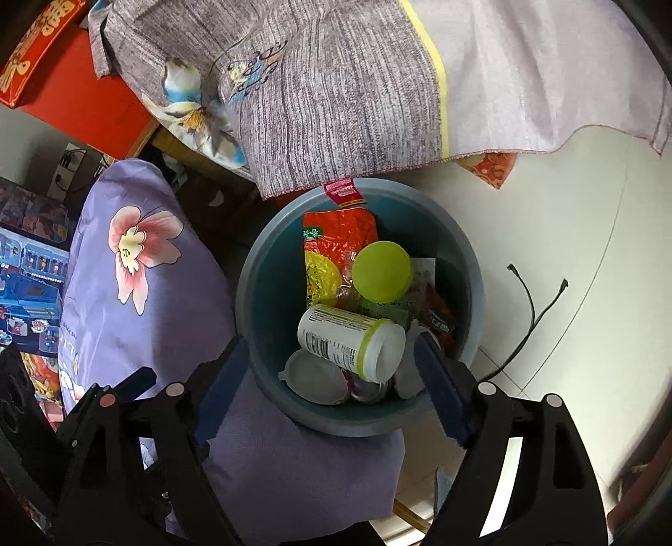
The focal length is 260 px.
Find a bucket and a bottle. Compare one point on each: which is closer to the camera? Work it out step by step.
Bucket: pixel (271, 287), depth: about 28.5 cm
Bottle: pixel (365, 345), depth: about 18.8 cm
Compare the depths: 18.8 < 28.5
Closer: bottle
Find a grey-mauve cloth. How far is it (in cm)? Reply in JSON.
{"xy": [283, 480], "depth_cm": 13.6}
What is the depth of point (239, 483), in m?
0.14
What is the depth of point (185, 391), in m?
0.07
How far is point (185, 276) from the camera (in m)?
0.23
